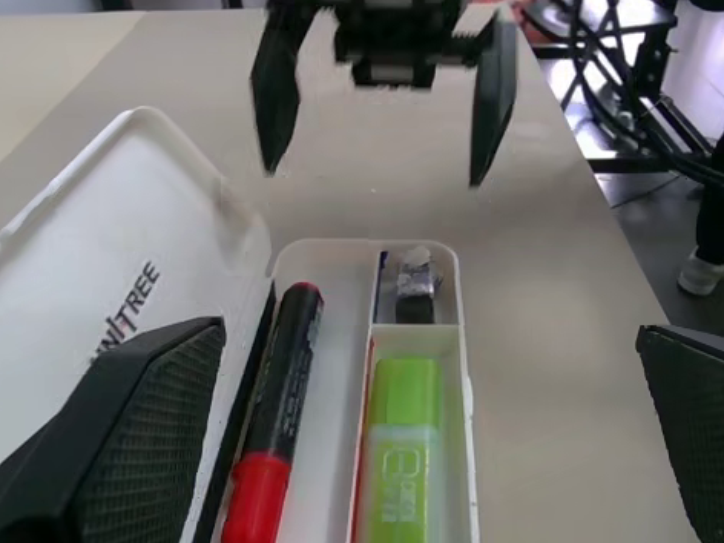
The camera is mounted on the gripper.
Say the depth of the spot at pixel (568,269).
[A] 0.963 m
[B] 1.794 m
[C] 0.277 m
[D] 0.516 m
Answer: [C] 0.277 m
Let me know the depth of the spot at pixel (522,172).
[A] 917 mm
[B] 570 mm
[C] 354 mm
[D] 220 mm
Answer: [C] 354 mm
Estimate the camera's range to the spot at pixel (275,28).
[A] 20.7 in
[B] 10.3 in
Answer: [B] 10.3 in
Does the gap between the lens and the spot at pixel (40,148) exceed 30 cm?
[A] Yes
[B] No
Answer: [A] Yes
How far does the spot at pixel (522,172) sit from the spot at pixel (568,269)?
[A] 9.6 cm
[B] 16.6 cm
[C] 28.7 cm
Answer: [A] 9.6 cm
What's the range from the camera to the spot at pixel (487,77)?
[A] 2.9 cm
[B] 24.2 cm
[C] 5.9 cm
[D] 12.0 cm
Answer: [B] 24.2 cm
